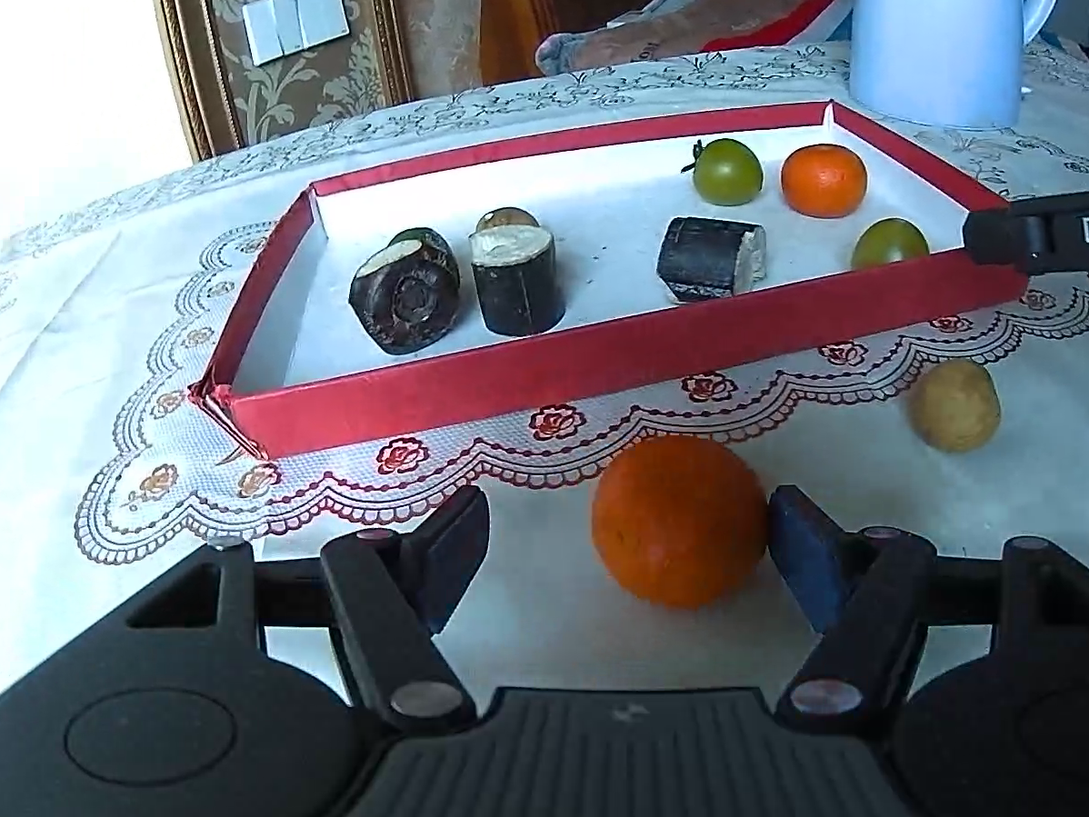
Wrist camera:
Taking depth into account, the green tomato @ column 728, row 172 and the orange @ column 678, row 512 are 23.0 cm apart.
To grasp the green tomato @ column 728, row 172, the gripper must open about 3.5 cm.
